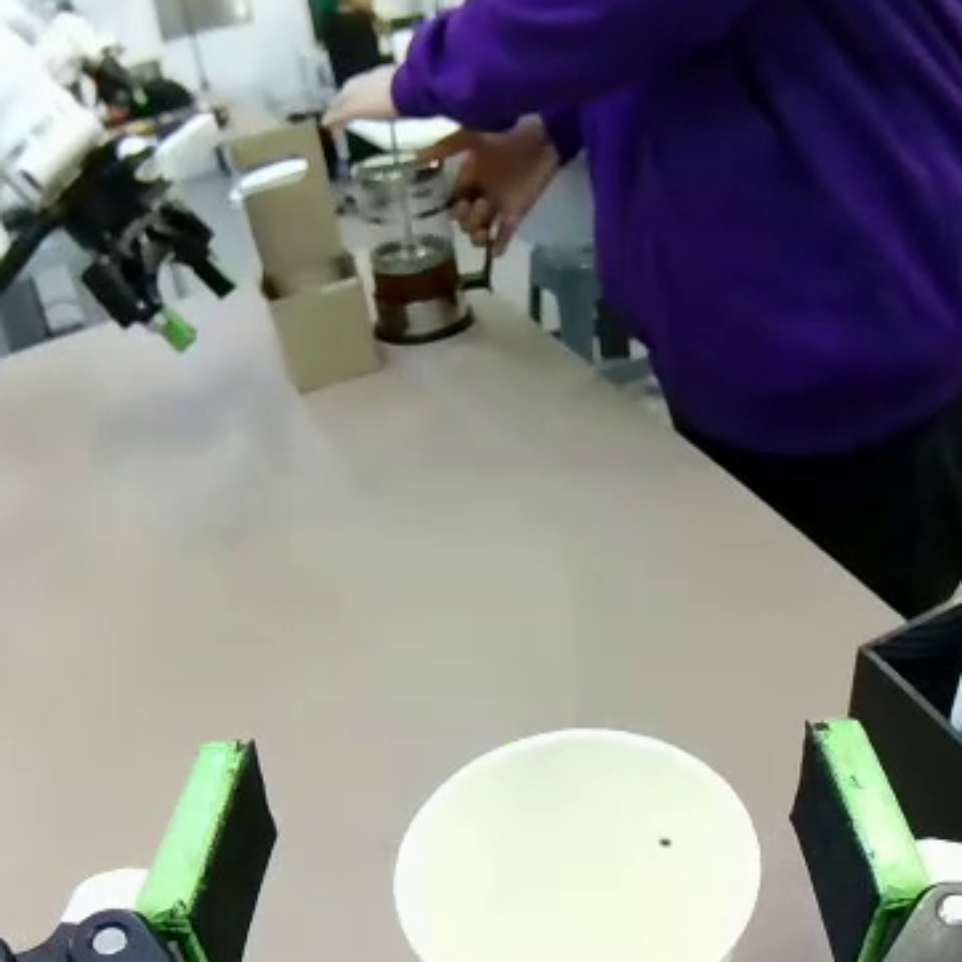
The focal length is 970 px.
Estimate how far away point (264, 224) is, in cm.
86.6
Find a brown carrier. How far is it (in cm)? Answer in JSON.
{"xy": [322, 322], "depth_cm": 84.6}
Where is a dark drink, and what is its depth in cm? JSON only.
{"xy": [415, 301], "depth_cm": 90.7}
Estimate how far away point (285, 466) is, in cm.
75.3
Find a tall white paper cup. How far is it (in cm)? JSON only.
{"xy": [580, 912], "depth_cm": 25.1}
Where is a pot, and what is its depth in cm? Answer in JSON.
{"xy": [405, 208], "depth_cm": 86.0}
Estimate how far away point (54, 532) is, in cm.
72.6
